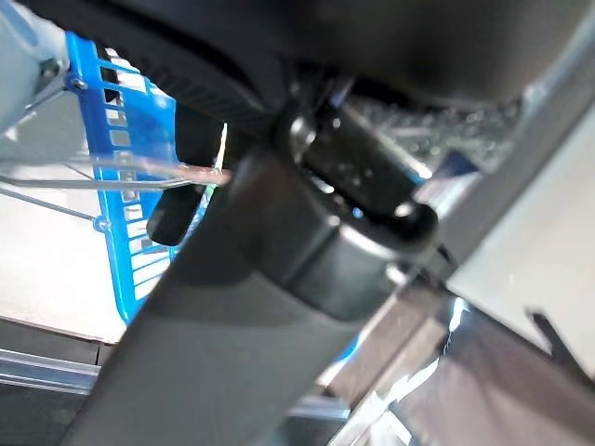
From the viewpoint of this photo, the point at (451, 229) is 75.1 centimetres away.
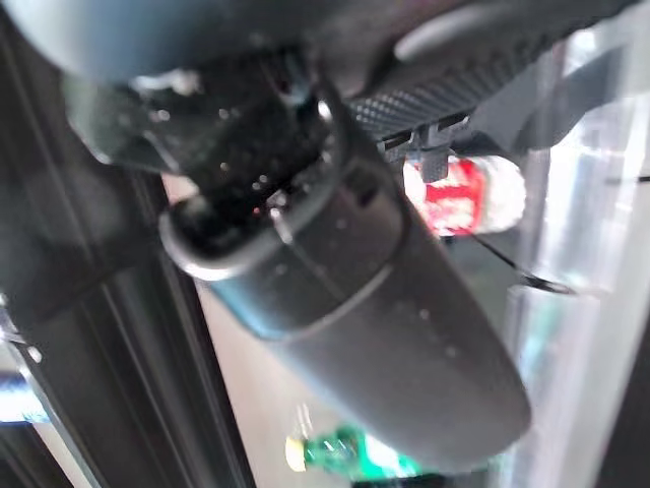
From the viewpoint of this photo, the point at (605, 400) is 31.5 centimetres away.
